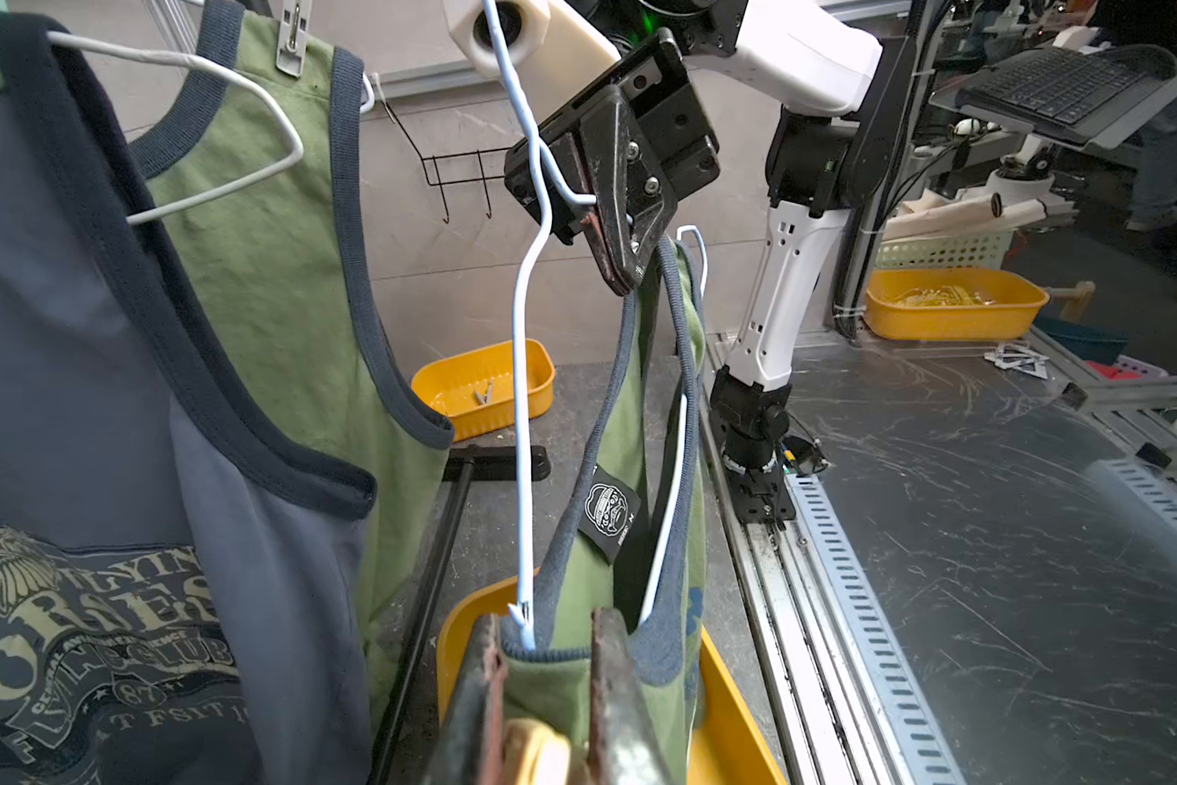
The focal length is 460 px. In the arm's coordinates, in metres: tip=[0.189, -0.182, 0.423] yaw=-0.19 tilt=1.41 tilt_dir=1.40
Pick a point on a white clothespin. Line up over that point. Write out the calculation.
White clothespin: pixel (289, 54)
Where the gripper would land: below the picture
Gap right in the picture ~ -0.122 m
Gap up in the picture ~ 0.254 m
Picture right, in the arm's axes = (cos(yaw), sin(yaw)) = (cos(-0.19), sin(-0.19)) = (0.982, -0.189)
Picture up, in the arm's axes = (-sin(yaw), cos(yaw)) = (0.189, 0.982)
Move = gap right * picture right + gap up * picture up = -0.122 * (0.982, -0.189) + 0.254 * (0.189, 0.982) = (-0.072, 0.272) m
New position = tip + move = (0.189, -0.182) + (-0.072, 0.272) = (0.117, 0.090) m
Length of the move = sqrt((-0.072)**2 + 0.272**2) = 0.281 m
Lined up before the move (within 0.02 m)? 0.281 >= 0.02, so no
